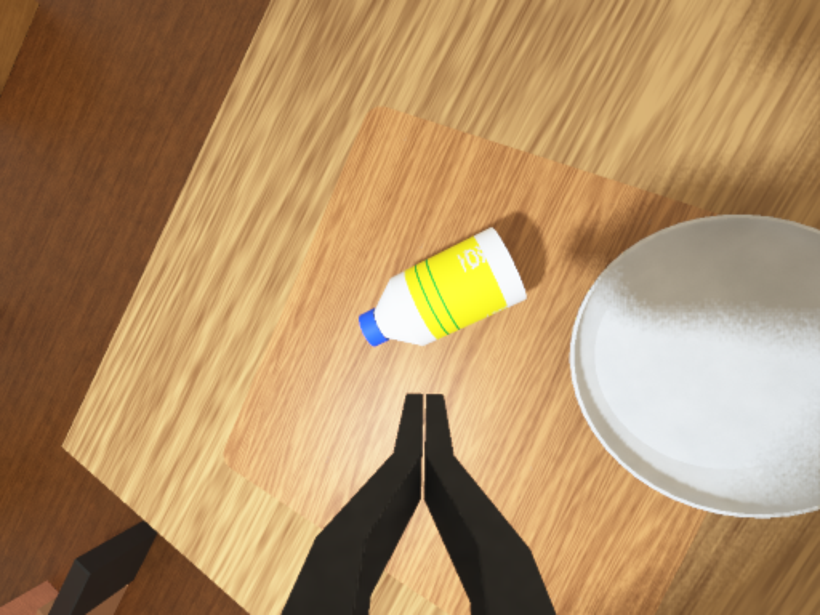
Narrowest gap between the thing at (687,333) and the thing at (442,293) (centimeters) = 4.0 cm
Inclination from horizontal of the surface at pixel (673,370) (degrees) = 0 degrees
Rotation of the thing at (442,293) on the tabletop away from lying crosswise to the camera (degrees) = 25 degrees
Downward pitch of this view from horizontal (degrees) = 76 degrees
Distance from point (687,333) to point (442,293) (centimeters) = 19.1 cm
